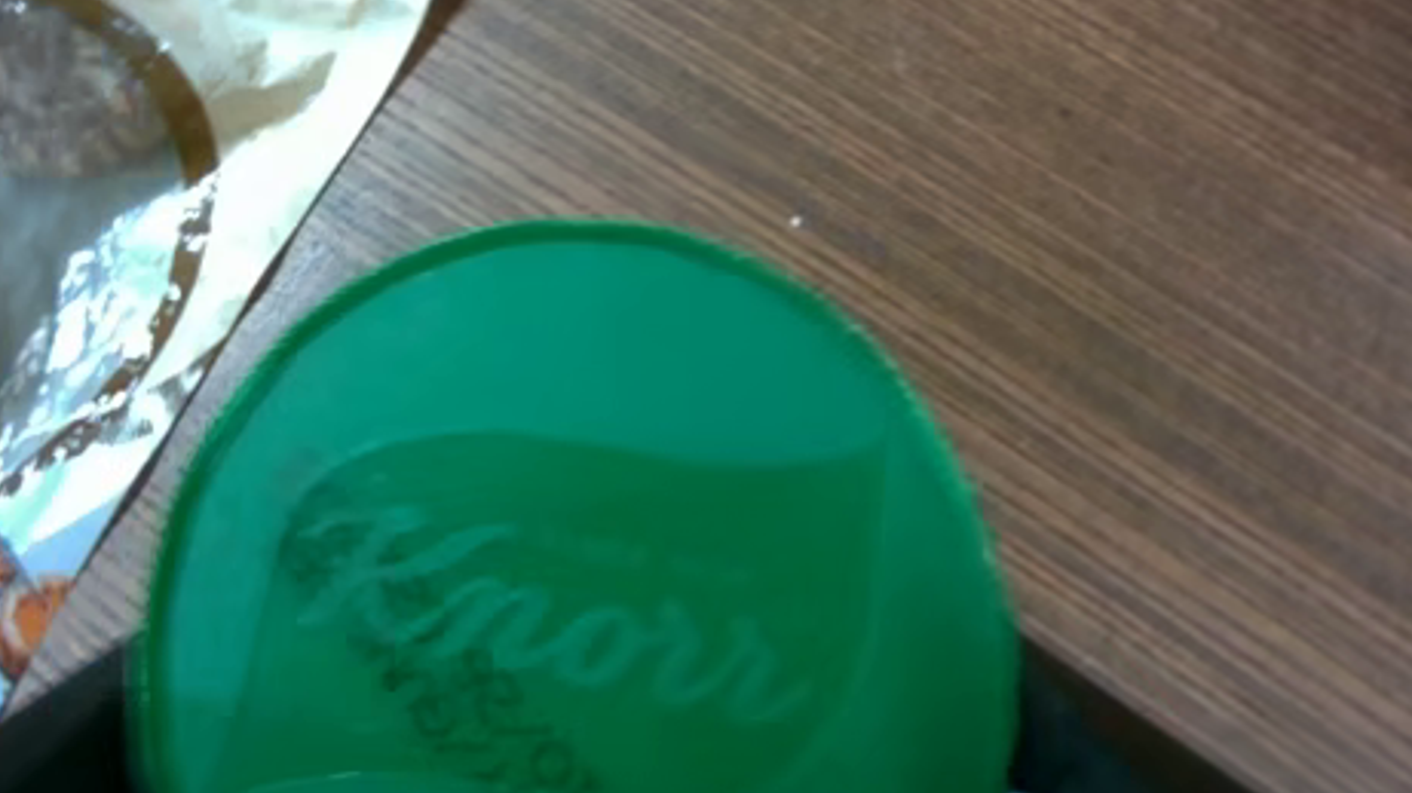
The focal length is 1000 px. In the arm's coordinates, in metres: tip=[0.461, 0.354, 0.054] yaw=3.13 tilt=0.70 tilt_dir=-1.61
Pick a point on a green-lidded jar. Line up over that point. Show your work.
Green-lidded jar: at (574, 598)
Where the gripper would land: (579, 650)
Error right in the image: about -0.001 m
Error up in the image: about 0.006 m
Image right, in the arm's axes = (cos(yaw), sin(yaw)) = (cos(3.13), sin(3.13)) = (-1.000, 0.012)
Image up, in the arm's axes = (-sin(yaw), cos(yaw)) = (-0.012, -1.000)
Move = error right * image right + error up * image up = -0.001 * (-1.000, 0.012) + 0.006 * (-0.012, -1.000) = (0.001, -0.006) m
Goal = tip + move = (0.461, 0.354) + (0.001, -0.006) = (0.462, 0.348) m
Distance to move = sqrt(0.001^2 + (-0.006)^2) = 0.006 m
Already lined up (within 0.02 m)? 0.006 < 0.02, so yes
